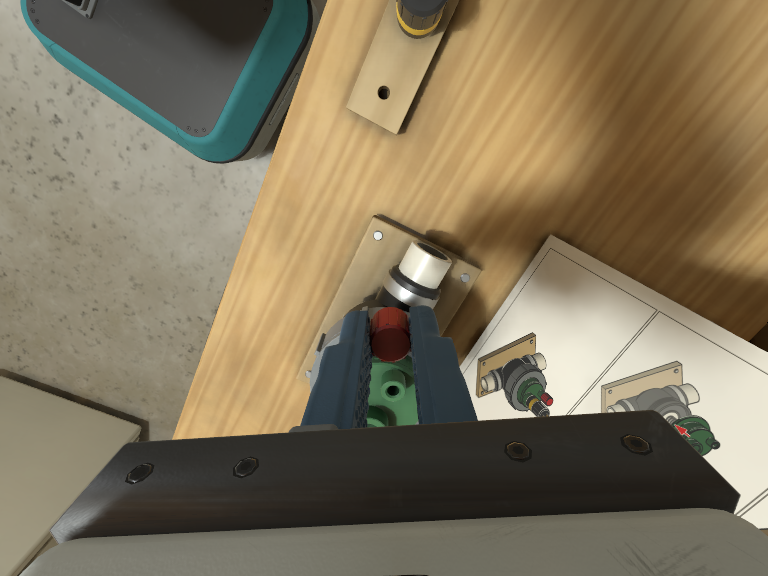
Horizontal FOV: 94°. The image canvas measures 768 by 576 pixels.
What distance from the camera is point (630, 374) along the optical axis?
9.08 inches

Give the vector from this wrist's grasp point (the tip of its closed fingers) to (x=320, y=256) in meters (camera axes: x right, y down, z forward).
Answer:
(-0.057, -0.045, 0.143)

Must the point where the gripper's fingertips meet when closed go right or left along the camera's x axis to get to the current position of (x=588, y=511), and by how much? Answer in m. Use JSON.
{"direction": "right", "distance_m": 0.029}

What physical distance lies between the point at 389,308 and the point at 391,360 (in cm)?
2.3

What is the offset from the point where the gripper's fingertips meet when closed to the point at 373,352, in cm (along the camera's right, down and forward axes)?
(-0.7, 0.9, -1.1)

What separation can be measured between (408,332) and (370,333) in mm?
16

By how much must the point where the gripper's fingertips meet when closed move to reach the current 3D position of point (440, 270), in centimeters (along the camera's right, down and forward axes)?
(3.8, -3.1, 9.7)

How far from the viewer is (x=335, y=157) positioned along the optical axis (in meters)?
0.277

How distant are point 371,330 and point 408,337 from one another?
16 millimetres

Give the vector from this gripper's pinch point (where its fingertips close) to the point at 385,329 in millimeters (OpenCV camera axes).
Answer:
(-2, -1, -16)

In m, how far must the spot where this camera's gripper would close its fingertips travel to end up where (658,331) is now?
0.178

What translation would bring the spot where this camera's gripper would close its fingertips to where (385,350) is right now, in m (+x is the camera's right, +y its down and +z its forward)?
(-0.002, 0.008, -0.012)

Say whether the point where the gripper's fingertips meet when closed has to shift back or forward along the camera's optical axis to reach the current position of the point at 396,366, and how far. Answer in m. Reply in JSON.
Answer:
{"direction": "forward", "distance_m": 0.052}

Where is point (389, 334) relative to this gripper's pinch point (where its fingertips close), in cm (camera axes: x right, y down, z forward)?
(-0.1, 0.1, -1.5)

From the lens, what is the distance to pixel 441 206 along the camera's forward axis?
0.290 metres

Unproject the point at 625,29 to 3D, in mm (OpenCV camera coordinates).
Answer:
(164, -175, 245)

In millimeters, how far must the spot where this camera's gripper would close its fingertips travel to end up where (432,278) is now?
106

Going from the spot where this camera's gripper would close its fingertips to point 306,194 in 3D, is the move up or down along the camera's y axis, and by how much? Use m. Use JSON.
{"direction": "up", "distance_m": 0.092}

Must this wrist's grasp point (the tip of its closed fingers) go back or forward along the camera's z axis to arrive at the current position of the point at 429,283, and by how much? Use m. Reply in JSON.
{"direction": "forward", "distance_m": 0.099}

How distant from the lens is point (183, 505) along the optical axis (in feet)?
0.202
